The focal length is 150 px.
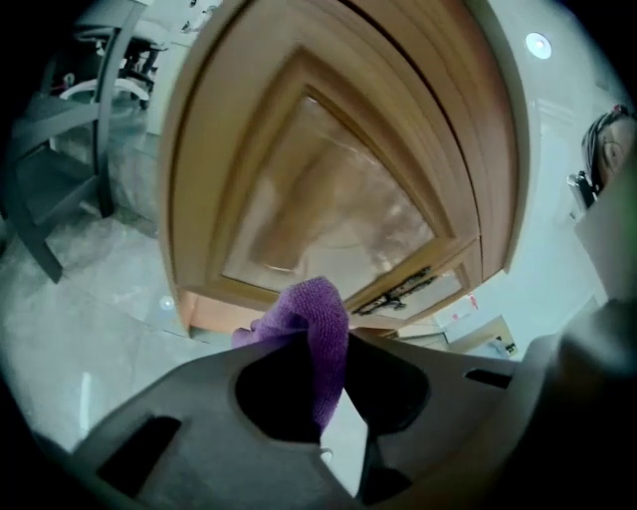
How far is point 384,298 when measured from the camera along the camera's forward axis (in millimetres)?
225

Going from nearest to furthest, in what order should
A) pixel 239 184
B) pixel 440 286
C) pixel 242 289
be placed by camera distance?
pixel 239 184, pixel 242 289, pixel 440 286

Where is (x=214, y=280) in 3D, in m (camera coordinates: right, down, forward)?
(-0.120, 0.025, 0.146)

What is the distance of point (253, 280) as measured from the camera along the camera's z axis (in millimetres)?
157

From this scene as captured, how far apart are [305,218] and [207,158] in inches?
3.35

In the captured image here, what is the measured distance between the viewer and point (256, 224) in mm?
125

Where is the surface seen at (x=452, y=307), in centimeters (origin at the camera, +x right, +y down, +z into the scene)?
(155.1, 60.0, 144.6)

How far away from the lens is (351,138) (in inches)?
3.56

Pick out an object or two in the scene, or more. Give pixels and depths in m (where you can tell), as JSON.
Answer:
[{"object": "wooden sink cabinet", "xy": [328, 198], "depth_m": 0.116}, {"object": "purple cloth", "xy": [314, 309]}, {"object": "pale marble floor", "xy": [91, 309]}]

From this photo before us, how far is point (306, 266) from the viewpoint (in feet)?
0.512

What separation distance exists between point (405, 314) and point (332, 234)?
332 mm

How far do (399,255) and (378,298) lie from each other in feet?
0.288

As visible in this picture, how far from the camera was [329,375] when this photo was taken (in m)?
0.076

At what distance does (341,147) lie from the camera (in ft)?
0.306

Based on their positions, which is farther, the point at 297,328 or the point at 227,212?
the point at 227,212

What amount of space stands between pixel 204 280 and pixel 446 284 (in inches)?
15.52

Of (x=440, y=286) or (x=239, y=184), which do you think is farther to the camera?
(x=440, y=286)

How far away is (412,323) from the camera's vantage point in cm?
40.9
